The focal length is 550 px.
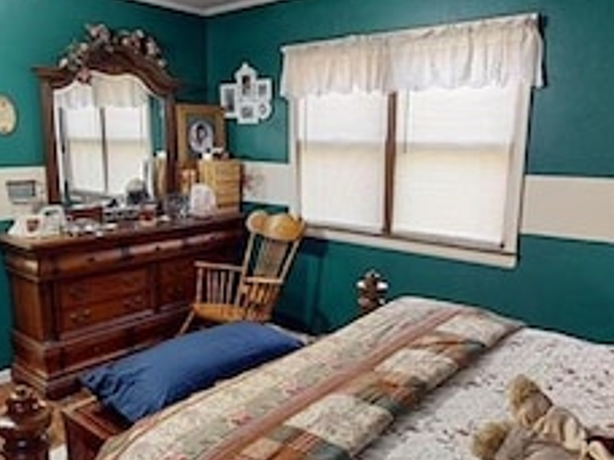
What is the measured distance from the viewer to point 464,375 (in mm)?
1711

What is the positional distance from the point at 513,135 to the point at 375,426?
207 centimetres

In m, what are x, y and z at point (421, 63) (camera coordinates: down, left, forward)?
(-0.90, -0.61, 3.08)

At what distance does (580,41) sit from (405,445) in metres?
2.18

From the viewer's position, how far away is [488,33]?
2.85m

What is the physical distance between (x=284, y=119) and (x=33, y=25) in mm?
1583

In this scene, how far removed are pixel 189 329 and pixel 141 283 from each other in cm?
41

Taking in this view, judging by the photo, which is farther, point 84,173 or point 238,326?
point 84,173

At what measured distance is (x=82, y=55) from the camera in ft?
10.5

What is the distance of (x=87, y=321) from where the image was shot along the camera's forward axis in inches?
122

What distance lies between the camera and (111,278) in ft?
10.5

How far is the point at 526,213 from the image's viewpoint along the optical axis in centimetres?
288

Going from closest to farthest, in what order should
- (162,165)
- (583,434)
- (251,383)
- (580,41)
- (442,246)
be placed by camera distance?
(583,434) < (251,383) < (580,41) < (442,246) < (162,165)

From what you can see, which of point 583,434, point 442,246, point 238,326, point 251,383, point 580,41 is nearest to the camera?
point 583,434

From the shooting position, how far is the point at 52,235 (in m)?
2.99

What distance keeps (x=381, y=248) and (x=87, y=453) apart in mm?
2124

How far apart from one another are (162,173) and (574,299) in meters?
2.66

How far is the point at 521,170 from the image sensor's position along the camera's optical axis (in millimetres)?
2864

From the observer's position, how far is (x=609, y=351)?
1.87 m

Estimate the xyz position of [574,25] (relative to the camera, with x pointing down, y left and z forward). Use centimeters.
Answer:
(-94, -123, 265)

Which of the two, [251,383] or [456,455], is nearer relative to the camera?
[456,455]

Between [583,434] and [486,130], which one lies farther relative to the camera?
[486,130]

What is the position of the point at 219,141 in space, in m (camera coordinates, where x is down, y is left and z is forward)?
(-0.64, 0.65, 4.03)
